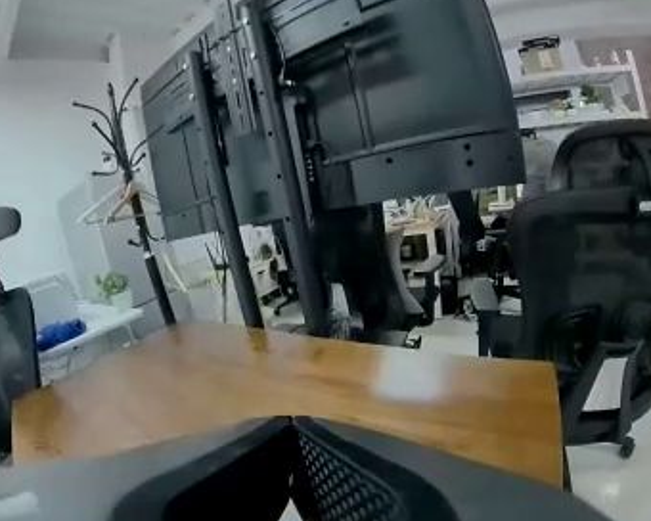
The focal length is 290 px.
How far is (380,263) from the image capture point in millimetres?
1101

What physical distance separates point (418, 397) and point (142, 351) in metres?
0.71

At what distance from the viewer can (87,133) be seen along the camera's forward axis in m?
1.66

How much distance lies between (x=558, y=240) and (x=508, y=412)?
0.33 meters

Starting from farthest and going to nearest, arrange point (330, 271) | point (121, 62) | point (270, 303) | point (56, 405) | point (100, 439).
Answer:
1. point (270, 303)
2. point (121, 62)
3. point (330, 271)
4. point (56, 405)
5. point (100, 439)

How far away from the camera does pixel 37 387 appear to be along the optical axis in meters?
0.55

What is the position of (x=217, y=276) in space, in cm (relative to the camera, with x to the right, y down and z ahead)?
(-85.6, 12.2, 218.4)

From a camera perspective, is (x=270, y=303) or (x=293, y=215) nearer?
(x=293, y=215)

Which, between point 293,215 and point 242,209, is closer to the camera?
point 293,215

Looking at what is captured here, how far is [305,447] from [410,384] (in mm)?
354

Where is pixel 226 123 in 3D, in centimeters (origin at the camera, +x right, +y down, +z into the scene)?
(-26.7, -38.6, 74.4)

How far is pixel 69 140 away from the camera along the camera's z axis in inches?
60.97

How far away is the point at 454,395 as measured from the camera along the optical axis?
1.151ft

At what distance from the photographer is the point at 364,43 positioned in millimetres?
548

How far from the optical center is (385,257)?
3.572ft

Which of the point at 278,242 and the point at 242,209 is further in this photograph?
the point at 278,242

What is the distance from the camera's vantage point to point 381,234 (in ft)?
3.46

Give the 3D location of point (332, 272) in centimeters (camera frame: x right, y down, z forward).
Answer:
(2.9, 5.3, 124.2)

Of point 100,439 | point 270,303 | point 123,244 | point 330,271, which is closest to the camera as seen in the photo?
point 100,439

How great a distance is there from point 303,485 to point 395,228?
1.10 metres

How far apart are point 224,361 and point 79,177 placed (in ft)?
6.56

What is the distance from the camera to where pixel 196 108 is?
25.64 inches

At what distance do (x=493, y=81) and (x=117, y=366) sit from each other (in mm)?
1047
